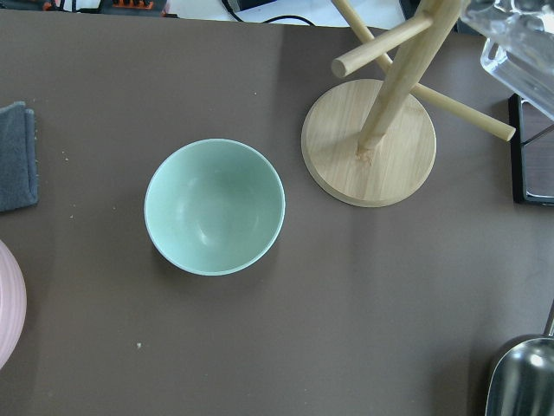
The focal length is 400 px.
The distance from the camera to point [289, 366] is 40 cm.
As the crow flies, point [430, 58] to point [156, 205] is 27 cm.
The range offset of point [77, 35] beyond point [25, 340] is 8 cm.
